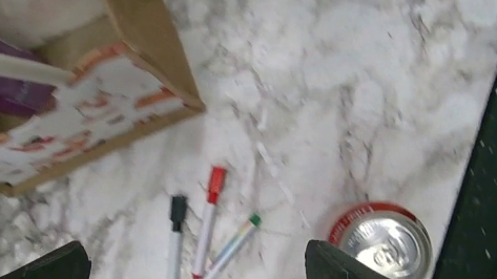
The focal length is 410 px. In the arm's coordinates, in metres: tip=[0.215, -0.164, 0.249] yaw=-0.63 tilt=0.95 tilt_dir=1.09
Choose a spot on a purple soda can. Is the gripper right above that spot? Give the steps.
Purple soda can: at (13, 97)
Where the gripper would land: (258, 233)
Error right in the image ≈ -0.204 m
Error up in the image ≈ 0.120 m
Image right, in the arm's axes = (cos(yaw), sin(yaw)) = (cos(-0.63), sin(-0.63)) = (0.808, -0.589)
Image up, in the arm's axes = (-sin(yaw), cos(yaw)) = (0.589, 0.808)
Move = error right · image right + error up · image up = -0.204 · (0.808, -0.589) + 0.120 · (0.589, 0.808) = (-0.094, 0.217) m
Goal = tip + move = (0.215, -0.164) + (-0.094, 0.217) = (0.121, 0.053) m
Distance to move = √((-0.094)² + 0.217²) = 0.236 m
Lined up (within 0.02 m)? 0.236 ≥ 0.02, so no
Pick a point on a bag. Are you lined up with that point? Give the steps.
Bag: at (120, 72)
Where the gripper would land: (258, 233)
Error right in the image ≈ -0.069 m
Error up in the image ≈ 0.102 m
Image right, in the arm's axes = (cos(yaw), sin(yaw)) = (cos(-0.63), sin(-0.63)) = (0.808, -0.589)
Image up, in the arm's axes = (-sin(yaw), cos(yaw)) = (0.589, 0.808)
Move = error right · image right + error up · image up = -0.069 · (0.808, -0.589) + 0.102 · (0.589, 0.808) = (0.004, 0.123) m
Goal = tip + move = (0.215, -0.164) + (0.004, 0.123) = (0.219, -0.041) m
Distance to move = √(0.004² + 0.123²) = 0.123 m
Lined up (within 0.02 m)? 0.123 ≥ 0.02, so no
